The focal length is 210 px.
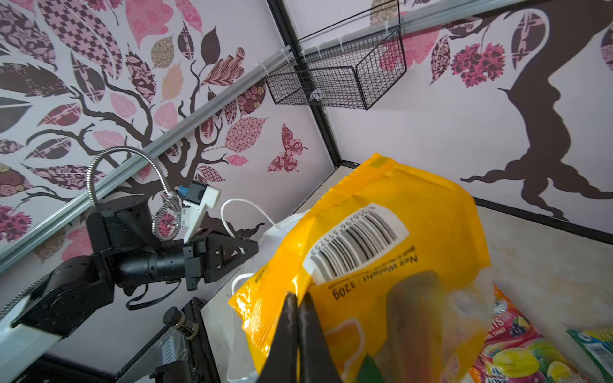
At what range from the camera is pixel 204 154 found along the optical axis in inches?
26.07

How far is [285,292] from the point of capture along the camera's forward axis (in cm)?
9.4

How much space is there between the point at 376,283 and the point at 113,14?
705 mm

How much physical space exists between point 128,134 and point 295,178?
54.3 cm

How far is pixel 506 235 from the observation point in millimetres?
470

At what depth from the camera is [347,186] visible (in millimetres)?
130

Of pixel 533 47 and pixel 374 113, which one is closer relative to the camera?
pixel 533 47

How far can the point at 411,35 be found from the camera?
0.467m

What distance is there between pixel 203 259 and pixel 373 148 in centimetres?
64.7

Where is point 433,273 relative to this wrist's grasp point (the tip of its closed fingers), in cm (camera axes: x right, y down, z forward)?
(6.3, -1.2, 0.6)

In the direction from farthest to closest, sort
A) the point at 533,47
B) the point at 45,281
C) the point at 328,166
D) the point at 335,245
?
the point at 328,166 > the point at 533,47 > the point at 45,281 > the point at 335,245

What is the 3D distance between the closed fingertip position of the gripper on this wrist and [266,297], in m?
0.017

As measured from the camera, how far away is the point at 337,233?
4.01 inches

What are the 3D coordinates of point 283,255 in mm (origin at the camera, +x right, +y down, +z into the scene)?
(-8, 34, 108)

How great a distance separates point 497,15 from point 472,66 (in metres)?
0.083

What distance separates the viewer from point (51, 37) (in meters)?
0.433

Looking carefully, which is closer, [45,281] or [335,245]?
[335,245]

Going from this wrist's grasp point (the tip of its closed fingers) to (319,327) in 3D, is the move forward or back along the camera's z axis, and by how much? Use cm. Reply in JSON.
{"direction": "back", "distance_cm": 2.2}

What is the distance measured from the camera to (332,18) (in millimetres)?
570

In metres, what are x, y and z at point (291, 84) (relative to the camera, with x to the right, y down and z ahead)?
(-0.027, -0.323, 0.742)

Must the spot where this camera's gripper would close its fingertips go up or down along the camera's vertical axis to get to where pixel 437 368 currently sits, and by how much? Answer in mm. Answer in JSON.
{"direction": "down", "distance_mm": 29}

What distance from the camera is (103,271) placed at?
0.290 m

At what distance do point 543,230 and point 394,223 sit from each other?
1.912ft

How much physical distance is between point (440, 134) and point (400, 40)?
25.2cm

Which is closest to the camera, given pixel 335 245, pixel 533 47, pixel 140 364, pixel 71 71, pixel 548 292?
pixel 335 245

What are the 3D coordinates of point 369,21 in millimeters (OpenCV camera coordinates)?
(166, -357, 504)

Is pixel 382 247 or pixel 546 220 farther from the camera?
pixel 546 220
